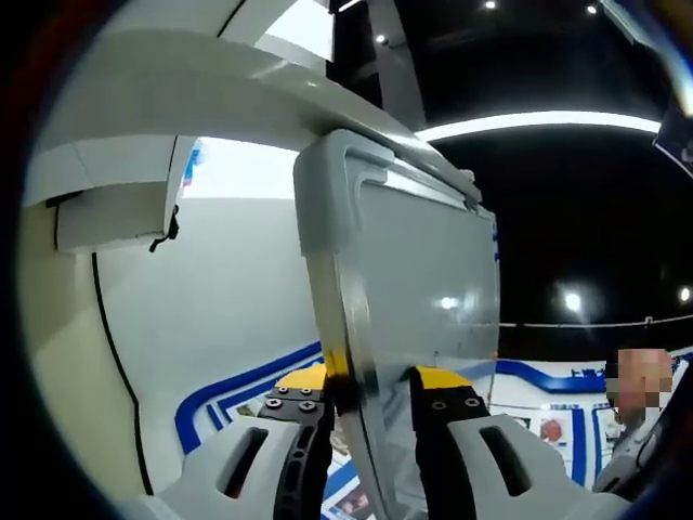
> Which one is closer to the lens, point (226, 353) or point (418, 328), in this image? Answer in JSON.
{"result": "point (418, 328)"}
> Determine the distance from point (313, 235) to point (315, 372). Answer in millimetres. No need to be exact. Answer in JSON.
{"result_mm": 62}
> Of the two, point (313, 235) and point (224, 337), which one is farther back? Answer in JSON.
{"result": "point (224, 337)"}
